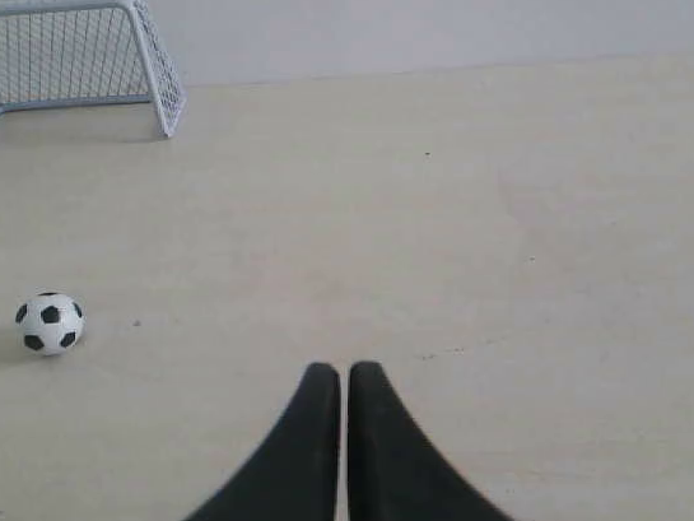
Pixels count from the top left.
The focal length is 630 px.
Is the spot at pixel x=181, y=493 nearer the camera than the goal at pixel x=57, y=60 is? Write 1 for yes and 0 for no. 1
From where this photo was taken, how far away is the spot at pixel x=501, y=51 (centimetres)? About 65 centimetres.
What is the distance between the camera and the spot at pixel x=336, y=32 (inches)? About 25 inches.
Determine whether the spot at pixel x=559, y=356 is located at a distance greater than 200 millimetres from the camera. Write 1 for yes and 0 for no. 1
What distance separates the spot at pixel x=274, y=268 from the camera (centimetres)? About 42 centimetres.
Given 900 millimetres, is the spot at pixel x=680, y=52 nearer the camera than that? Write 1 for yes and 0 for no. 1
